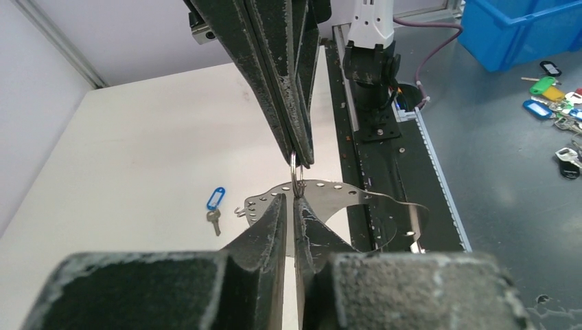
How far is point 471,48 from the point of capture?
0.61 m

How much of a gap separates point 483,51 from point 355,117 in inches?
11.28

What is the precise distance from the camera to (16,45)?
2.264 feet

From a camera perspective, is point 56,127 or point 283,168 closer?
point 283,168

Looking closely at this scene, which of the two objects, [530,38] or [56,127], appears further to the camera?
[56,127]

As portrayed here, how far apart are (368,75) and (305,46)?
0.37 m

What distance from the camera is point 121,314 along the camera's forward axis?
0.098 ft

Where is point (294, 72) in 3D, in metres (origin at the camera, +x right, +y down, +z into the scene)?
(0.001, -0.038, 0.121)

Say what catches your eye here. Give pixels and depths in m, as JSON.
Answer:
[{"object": "blue key", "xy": [215, 206], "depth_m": 0.537}]

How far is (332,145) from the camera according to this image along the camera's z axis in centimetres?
56.8

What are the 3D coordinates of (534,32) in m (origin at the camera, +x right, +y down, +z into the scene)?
(0.430, -0.237, 0.519)

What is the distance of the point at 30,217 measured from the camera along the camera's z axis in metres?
0.62

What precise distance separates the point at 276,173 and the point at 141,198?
0.922 feet

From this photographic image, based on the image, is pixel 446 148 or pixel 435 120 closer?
pixel 446 148

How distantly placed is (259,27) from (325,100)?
546 millimetres

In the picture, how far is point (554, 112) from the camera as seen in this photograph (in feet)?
1.64

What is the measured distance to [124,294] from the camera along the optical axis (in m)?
0.03

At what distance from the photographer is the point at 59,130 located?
77.3cm
